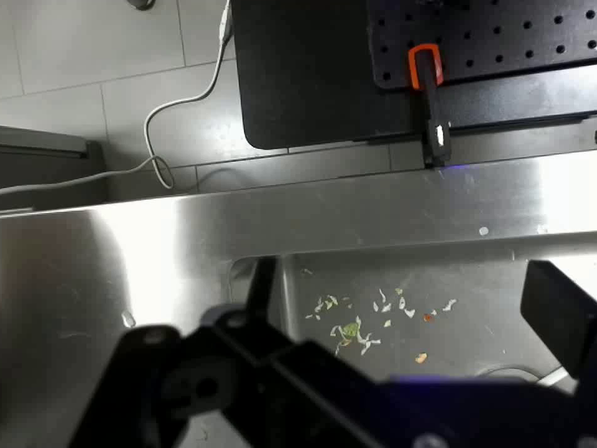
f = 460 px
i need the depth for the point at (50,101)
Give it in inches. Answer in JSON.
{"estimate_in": 59.4}
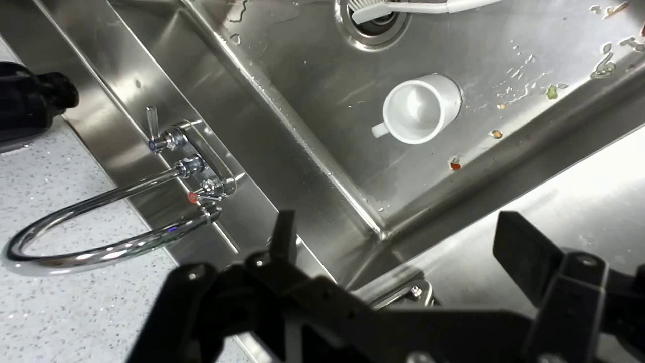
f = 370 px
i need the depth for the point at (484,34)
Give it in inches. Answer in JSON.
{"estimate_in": 20.0}
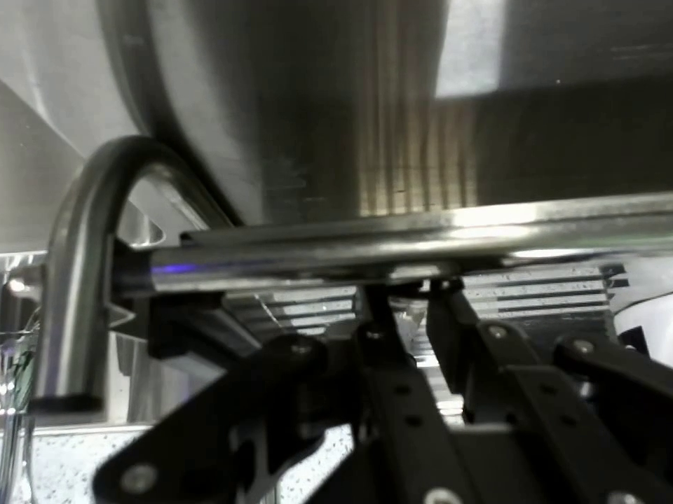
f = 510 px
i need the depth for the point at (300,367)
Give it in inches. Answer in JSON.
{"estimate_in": 4.4}
